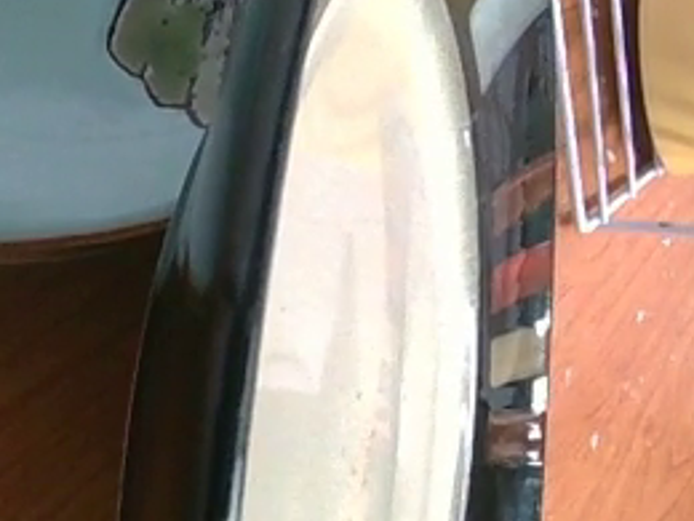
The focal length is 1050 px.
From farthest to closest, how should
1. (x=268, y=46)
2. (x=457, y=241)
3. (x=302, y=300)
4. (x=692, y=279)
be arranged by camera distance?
(x=692, y=279) > (x=457, y=241) > (x=302, y=300) > (x=268, y=46)

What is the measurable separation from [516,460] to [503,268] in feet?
0.148

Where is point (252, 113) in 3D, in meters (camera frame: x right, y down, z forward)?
(-0.008, -0.013, 0.089)

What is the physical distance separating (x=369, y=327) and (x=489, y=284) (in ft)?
0.166

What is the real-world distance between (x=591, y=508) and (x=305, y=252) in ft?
0.643

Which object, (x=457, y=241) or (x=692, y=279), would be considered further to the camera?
(x=692, y=279)

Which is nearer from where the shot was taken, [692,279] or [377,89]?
[377,89]

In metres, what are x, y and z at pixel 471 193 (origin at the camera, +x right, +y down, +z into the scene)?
(0.025, -0.014, 0.223)

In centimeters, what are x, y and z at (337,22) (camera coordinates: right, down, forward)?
(-0.2, -3.6, 15.9)

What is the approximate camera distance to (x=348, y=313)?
0.184 metres

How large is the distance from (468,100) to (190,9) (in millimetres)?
63

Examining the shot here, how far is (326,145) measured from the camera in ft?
0.549

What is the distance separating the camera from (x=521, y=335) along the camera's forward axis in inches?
9.73

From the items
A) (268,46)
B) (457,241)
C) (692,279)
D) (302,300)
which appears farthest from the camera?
(692,279)

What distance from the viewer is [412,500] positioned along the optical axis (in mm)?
214

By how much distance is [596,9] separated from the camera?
349mm

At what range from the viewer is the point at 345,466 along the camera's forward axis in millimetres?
188

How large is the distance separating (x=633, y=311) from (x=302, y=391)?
0.727ft

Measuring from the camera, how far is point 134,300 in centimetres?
17.2

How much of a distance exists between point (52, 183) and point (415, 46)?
75 mm

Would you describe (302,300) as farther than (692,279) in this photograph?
No

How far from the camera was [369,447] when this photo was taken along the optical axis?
7.77 inches

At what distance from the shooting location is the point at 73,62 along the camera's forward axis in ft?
0.497
